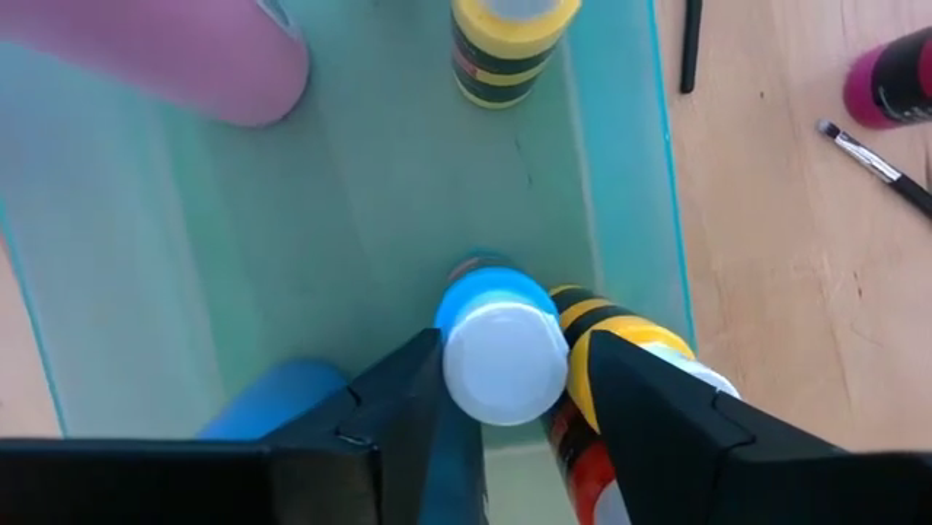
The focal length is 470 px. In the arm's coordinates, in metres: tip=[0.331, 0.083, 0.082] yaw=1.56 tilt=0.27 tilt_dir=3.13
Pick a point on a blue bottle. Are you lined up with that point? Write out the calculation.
Blue bottle: pixel (501, 355)
Where the gripper would land: (513, 349)
Gap right in the picture: about -0.004 m
Gap up in the picture: about 0.002 m
Picture right, in the arm's axes = (cos(yaw), sin(yaw)) = (cos(1.56), sin(1.56)) = (0.011, 1.000)
Picture up, in the arm's axes = (-sin(yaw), cos(yaw)) = (-1.000, 0.011)
Move = gap right * picture right + gap up * picture up = -0.004 * (0.011, 1.000) + 0.002 * (-1.000, 0.011) = (-0.002, -0.004) m
New position = tip + move = (0.331, 0.083) + (-0.002, -0.004) = (0.329, 0.079) m
Distance to move = sqrt((-0.002)^2 + (-0.004)^2) = 0.004 m
Lined up (within 0.02 m)? 0.004 < 0.02, so yes
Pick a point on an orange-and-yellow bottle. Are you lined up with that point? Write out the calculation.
Orange-and-yellow bottle: pixel (597, 317)
Where the gripper would land: (513, 349)
Gap right in the picture: about 0.027 m
Gap up in the picture: about 0.002 m
Picture right, in the arm's axes = (cos(yaw), sin(yaw)) = (cos(1.56), sin(1.56)) = (0.011, 1.000)
Picture up, in the arm's axes = (-sin(yaw), cos(yaw)) = (-1.000, 0.011)
Move = gap right * picture right + gap up * picture up = 0.027 * (0.011, 1.000) + 0.002 * (-1.000, 0.011) = (-0.002, 0.027) m
New position = tip + move = (0.331, 0.083) + (-0.002, 0.027) = (0.329, 0.110) m
Distance to move = sqrt((-0.002)^2 + 0.027^2) = 0.027 m
Lined up (within 0.02 m)? 0.027 >= 0.02, so no
